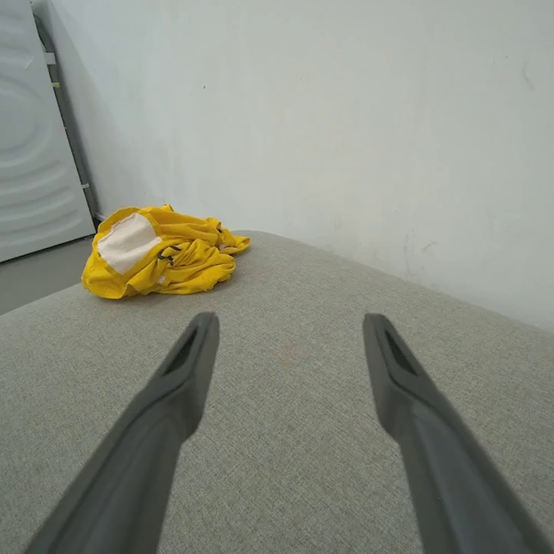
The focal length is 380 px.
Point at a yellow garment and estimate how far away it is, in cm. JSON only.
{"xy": [162, 251], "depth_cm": 41.7}
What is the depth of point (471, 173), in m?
0.49
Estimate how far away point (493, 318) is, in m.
0.40
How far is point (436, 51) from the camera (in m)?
0.46
